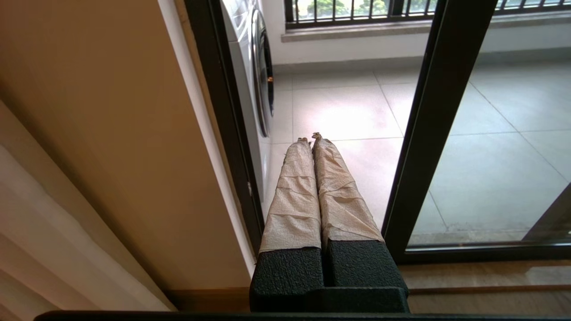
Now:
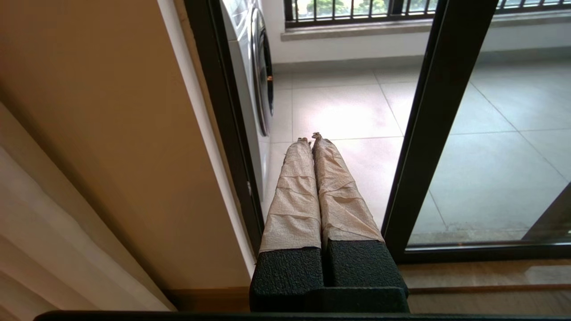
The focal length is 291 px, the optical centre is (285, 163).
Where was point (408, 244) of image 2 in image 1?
[409, 244]
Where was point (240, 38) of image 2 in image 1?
[240, 39]
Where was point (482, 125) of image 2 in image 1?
[482, 126]
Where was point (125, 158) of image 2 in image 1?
[126, 159]
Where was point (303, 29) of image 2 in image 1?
[303, 30]
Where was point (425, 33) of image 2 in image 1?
[425, 34]
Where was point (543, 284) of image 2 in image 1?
[543, 285]
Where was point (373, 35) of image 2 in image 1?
[373, 36]
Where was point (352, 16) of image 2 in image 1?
[353, 17]
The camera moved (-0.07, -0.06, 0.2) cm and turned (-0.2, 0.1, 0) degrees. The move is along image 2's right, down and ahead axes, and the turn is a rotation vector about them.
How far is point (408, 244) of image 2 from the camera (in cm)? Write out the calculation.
Match in image 1: (409, 244)
Lens distortion: small
Without the rotation = (409, 244) rotated by (0.2, -0.1, 0) degrees = (408, 243)
Parallax in y = 243 - 244 = -1 px, too small to triangulate
Depth by eye ≈ 101.3 cm
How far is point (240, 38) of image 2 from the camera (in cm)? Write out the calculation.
Match in image 1: (240, 39)
Lens distortion: small
Without the rotation = (240, 39) rotated by (0.2, -0.1, 0) degrees = (239, 38)
Parallax in x = 239 - 240 = -1 px, too small to triangulate
Depth by eye ≈ 85.6 cm
